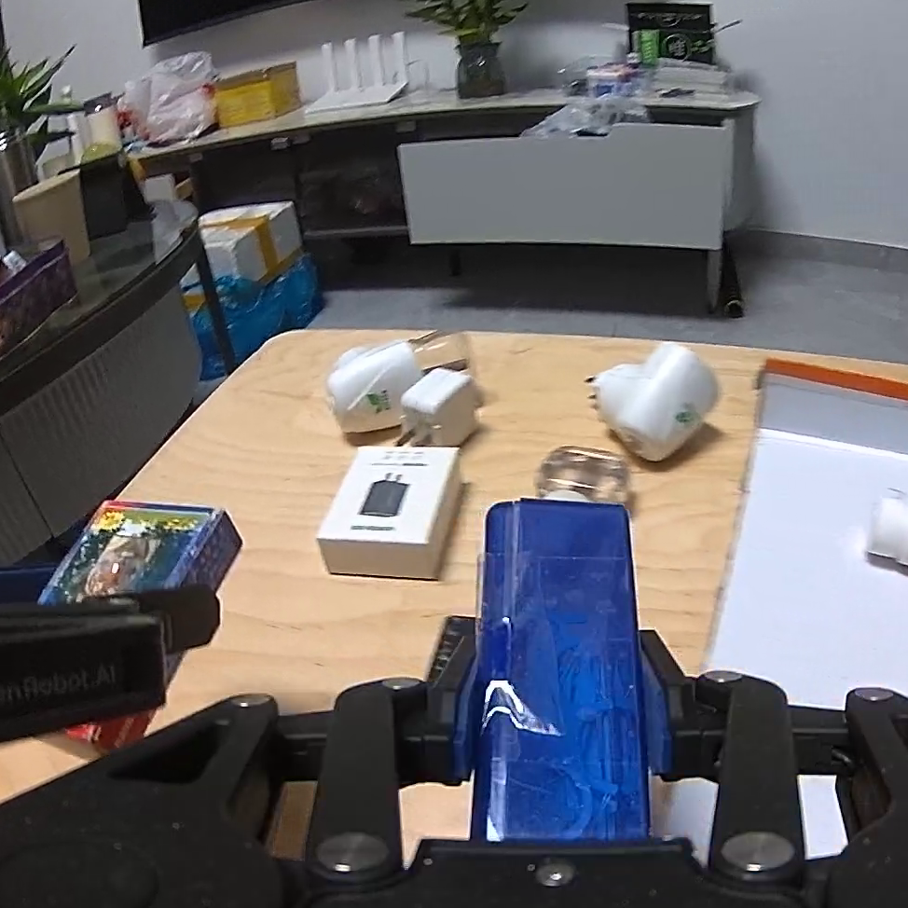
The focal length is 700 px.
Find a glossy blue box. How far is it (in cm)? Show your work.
Location: (557, 577)
Edges: (478, 669), (643, 671)
Size in pixels = sqrt((643 - 478)**2 + (671 - 669)**2) = 165 px
Actual size ~ 2.7 cm
Distance = focal length * actual size / size in pixels = 700 * 2.7 / 165 = 11.5 cm
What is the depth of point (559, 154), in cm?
106.6
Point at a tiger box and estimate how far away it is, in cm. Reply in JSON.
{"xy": [131, 544], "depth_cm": 18.2}
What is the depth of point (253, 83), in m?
1.268
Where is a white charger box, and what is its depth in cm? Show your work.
Location: (392, 521)
Edges: (328, 508), (456, 514)
Size in pixels = sqrt((456 - 328)**2 + (514 - 508)**2) = 128 px
Actual size ~ 6.2 cm
Distance = focal length * actual size / size in pixels = 700 * 6.2 / 128 = 33.9 cm
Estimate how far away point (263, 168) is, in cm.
126.9
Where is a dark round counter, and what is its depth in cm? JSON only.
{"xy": [38, 353], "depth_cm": 43.9}
